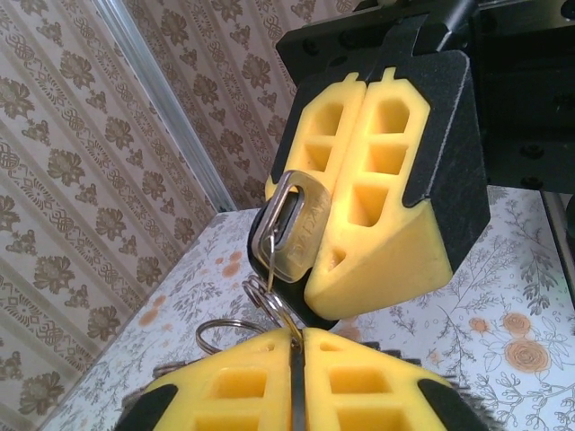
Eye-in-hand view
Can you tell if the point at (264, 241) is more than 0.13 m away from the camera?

No

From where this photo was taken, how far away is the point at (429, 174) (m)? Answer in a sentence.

From the viewpoint of this photo, the point at (429, 174) is 0.077 m away.

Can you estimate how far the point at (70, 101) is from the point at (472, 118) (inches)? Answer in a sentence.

distance from the point at (472, 118) to the point at (70, 101) is roughly 30.1 in

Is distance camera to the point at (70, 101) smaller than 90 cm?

Yes

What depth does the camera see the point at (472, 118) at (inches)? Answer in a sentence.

The z-distance from the camera to the point at (472, 118) is 3.3 in.

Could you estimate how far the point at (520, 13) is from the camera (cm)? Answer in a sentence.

Seen from the camera, the point at (520, 13) lies at a depth of 9.1 cm.

